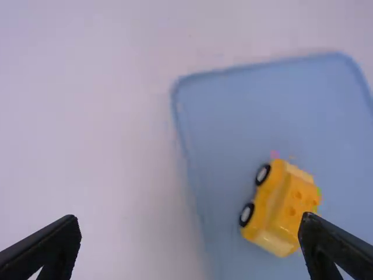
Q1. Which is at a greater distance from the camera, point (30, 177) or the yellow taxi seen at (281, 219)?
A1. point (30, 177)

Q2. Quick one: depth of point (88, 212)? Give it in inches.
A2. 9.6

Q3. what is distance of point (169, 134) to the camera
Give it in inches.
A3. 10.7

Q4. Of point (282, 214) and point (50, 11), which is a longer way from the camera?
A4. point (50, 11)

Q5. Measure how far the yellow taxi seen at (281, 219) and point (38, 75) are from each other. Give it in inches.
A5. 12.1

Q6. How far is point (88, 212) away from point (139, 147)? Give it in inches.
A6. 3.5

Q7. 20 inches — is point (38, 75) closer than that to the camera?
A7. Yes

